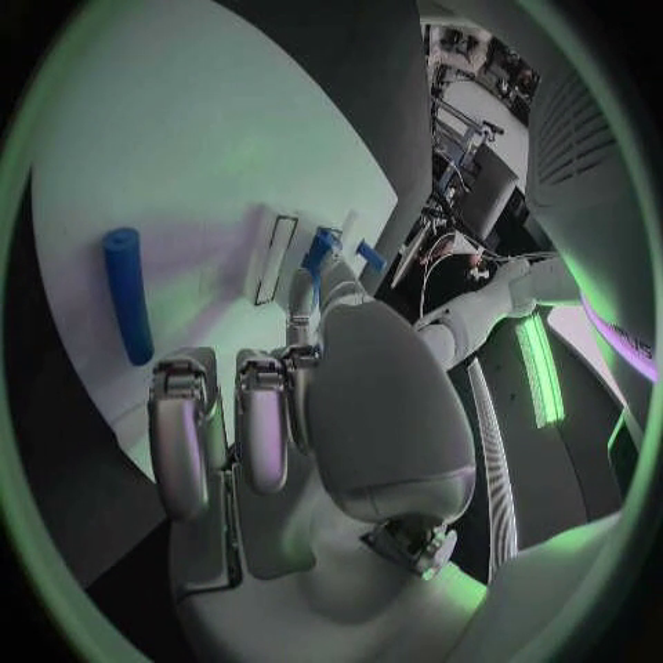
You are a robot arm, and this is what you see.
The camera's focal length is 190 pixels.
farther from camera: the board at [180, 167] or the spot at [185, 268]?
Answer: the spot at [185, 268]
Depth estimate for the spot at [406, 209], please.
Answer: 375 mm
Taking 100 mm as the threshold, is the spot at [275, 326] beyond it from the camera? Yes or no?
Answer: yes
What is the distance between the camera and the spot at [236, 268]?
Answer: 105 mm
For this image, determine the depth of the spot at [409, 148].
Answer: 199 mm
